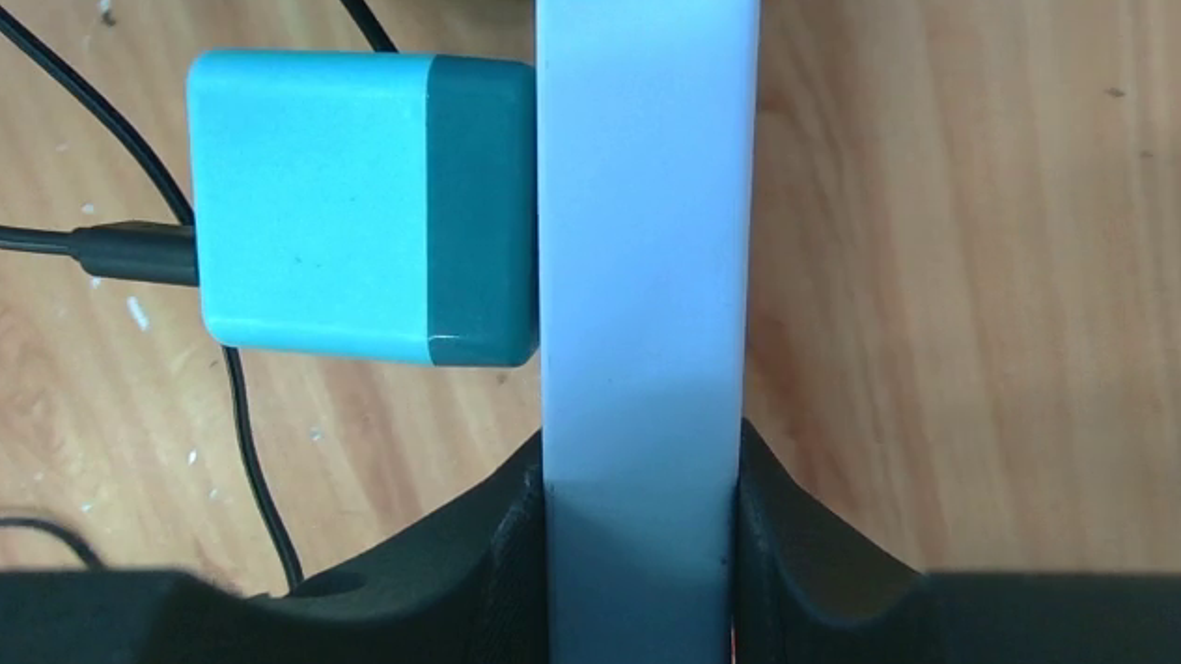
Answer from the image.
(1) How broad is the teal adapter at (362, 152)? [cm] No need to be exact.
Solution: approx. 4 cm
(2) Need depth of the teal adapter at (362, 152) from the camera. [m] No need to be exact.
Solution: approx. 0.10 m
